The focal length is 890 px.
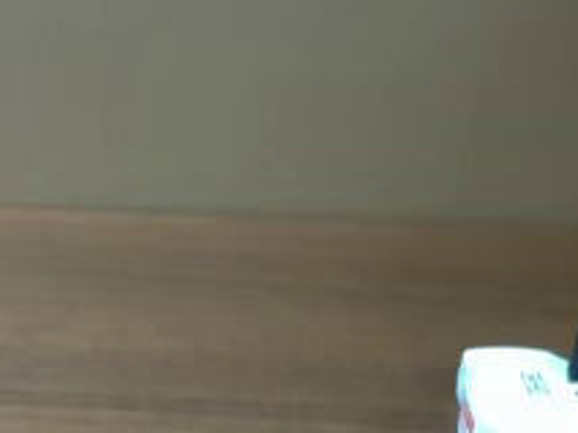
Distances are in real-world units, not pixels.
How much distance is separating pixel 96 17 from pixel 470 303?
0.297m

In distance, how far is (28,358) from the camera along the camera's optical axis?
0.451m

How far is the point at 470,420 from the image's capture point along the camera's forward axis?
1.181ft

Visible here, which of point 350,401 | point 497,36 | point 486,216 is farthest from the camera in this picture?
point 486,216

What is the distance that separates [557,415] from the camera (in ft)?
1.116

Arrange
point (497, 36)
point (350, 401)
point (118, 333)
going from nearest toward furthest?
point (350, 401)
point (118, 333)
point (497, 36)

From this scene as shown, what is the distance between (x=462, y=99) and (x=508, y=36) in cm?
4.9

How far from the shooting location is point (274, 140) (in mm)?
615

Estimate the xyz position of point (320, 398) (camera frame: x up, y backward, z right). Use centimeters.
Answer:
(-9.1, -43.4, 1.5)

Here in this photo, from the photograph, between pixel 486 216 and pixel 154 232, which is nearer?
pixel 154 232

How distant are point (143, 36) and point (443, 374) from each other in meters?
0.291

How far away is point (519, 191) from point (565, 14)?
124mm

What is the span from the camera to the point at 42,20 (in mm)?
573

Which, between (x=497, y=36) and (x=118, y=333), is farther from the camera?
(x=497, y=36)

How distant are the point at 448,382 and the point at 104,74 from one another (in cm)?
30.3

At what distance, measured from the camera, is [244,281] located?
543 mm

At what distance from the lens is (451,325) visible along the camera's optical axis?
509 mm

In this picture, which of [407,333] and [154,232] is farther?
[154,232]

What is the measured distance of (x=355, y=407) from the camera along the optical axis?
1.407ft

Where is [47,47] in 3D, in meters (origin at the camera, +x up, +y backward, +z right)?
(0.109, -0.581, -0.158)

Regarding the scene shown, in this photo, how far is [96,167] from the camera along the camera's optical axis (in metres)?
0.616

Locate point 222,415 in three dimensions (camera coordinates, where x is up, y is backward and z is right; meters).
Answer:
(-0.095, -0.417, -0.032)

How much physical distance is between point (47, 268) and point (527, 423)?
1.047 ft
